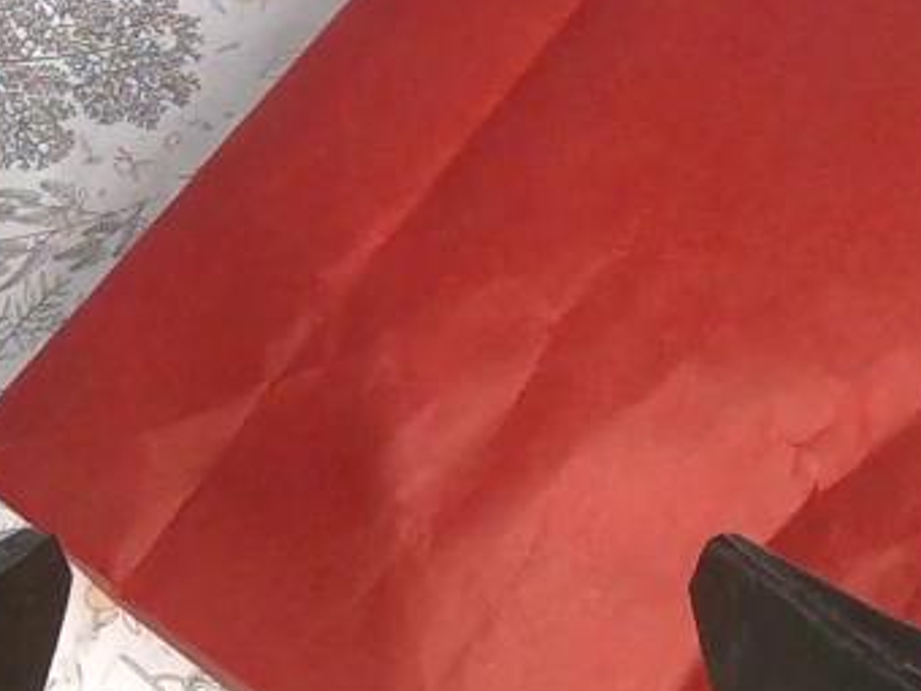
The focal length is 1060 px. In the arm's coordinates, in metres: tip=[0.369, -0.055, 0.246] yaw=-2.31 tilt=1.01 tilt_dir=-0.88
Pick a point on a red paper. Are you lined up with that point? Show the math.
Red paper: at (735, 180)
Spot straight below the gripper: (287, 549)
Offset right in the image: about 0.113 m
Offset up in the image: about 0.095 m
Image right, in the arm's axes = (cos(yaw), sin(yaw)) = (cos(-2.31), sin(-2.31)) = (-0.674, -0.739)
Image up, in the arm's axes = (-sin(yaw), cos(yaw)) = (0.739, -0.674)
Move = offset right * image right + offset up * image up = 0.113 * (-0.674, -0.739) + 0.095 * (0.739, -0.674) = (-0.006, -0.148) m
New position = tip + move = (0.369, -0.055) + (-0.006, -0.148) = (0.363, -0.203) m
Distance to move = sqrt((-0.006)^2 + (-0.148)^2) = 0.148 m
Lined up (within 0.02 m)? 0.148 >= 0.02, so no
